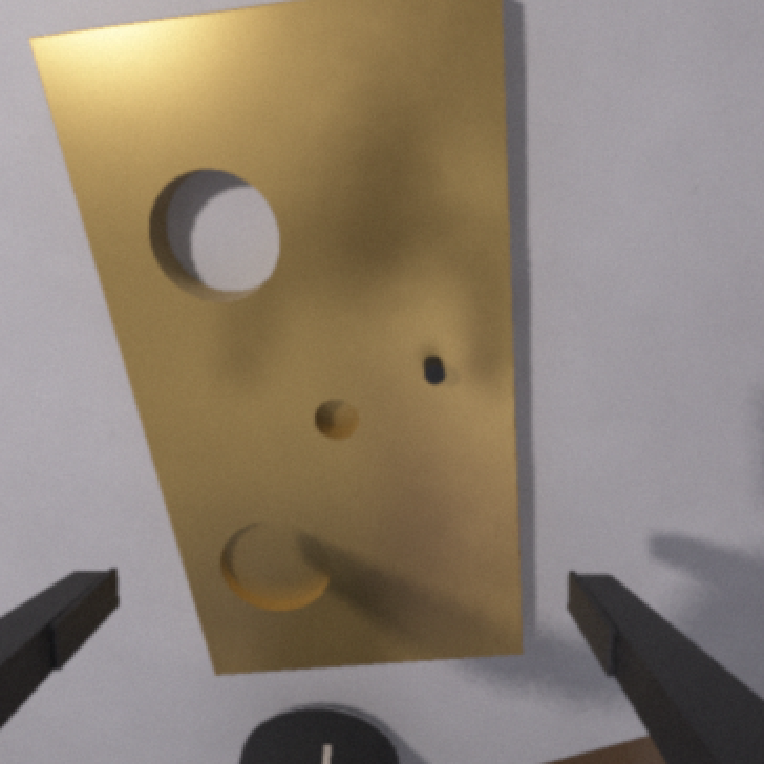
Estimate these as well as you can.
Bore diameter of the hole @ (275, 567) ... 3.7 cm
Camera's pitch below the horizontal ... 68°
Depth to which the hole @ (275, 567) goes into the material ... 0.5 cm
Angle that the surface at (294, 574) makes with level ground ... 0°
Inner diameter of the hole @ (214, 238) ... 3.5 cm
